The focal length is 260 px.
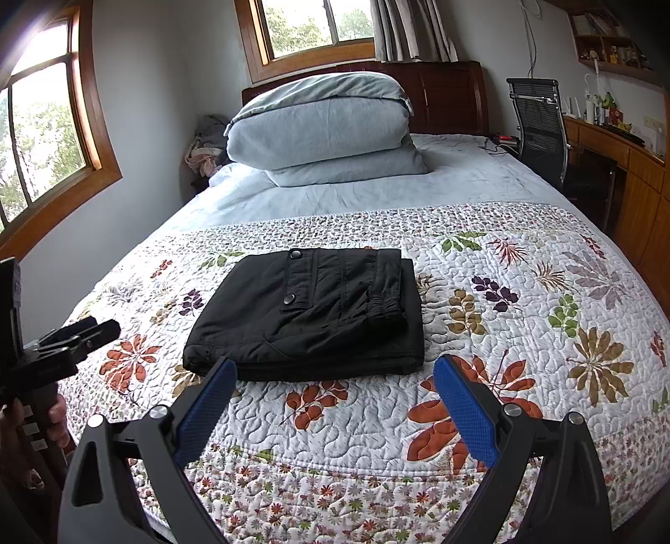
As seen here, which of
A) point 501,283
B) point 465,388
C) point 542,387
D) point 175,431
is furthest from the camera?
point 501,283

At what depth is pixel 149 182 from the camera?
1.406m

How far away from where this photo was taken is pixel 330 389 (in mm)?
302

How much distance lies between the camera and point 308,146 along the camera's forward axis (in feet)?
2.889

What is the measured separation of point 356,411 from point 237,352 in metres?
0.164

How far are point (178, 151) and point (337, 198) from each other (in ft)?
5.629

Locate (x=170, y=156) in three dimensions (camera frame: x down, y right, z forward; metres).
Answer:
(-1.021, -1.301, 1.553)

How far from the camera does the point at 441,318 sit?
0.356 metres

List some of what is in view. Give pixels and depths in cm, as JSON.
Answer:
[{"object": "white quilted bedspread", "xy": [524, 335], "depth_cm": 29.3}, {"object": "dark wooden headboard", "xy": [452, 98], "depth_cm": 130.6}, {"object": "folded pale blue duvet", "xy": [322, 126], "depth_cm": 83.5}]

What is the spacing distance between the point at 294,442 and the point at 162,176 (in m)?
2.051

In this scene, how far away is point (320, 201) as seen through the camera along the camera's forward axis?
84.5cm

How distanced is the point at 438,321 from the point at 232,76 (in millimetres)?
2434

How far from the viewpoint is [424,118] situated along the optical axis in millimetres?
1438

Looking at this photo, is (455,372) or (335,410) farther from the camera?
(335,410)

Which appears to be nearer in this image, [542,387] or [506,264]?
[542,387]

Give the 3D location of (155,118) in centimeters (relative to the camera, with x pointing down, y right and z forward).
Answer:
(-126.1, -135.5, 128.9)

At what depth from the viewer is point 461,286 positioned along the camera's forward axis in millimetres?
400

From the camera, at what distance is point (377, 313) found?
0.299 metres
